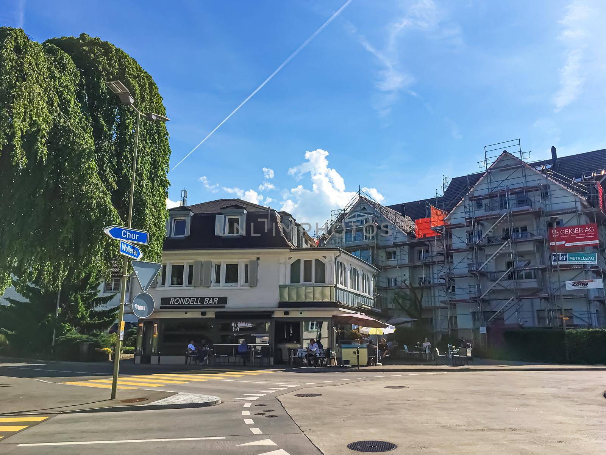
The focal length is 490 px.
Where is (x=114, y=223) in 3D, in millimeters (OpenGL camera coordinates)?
(-5603, 130, -14711)

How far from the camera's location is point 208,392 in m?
14.8

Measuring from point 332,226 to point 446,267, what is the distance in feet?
42.9

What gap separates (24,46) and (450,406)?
44.6 feet

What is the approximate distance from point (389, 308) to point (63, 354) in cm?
3115

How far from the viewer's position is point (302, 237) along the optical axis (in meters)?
34.8

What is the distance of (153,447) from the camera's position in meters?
7.38

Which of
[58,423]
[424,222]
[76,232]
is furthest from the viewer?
[424,222]

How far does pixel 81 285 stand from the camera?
31969 millimetres

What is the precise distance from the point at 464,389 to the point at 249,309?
1568 centimetres

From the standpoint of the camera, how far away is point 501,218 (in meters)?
41.5

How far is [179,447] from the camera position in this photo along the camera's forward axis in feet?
24.1

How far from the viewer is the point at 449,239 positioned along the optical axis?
1882 inches

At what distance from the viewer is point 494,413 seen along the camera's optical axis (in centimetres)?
1041

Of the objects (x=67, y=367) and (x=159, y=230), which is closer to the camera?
(x=159, y=230)

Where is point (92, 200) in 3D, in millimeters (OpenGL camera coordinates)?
(-6025, 777, -14164)

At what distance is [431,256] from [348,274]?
2037 cm

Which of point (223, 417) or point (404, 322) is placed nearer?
point (223, 417)

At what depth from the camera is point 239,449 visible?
7.13 meters

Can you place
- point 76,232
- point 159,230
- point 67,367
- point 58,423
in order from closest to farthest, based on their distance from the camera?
point 58,423 < point 76,232 < point 159,230 < point 67,367

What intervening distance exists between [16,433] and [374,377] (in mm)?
14235

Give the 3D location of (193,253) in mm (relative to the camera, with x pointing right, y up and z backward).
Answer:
(-6593, -1537, -29688)

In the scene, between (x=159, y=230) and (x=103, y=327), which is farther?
(x=103, y=327)
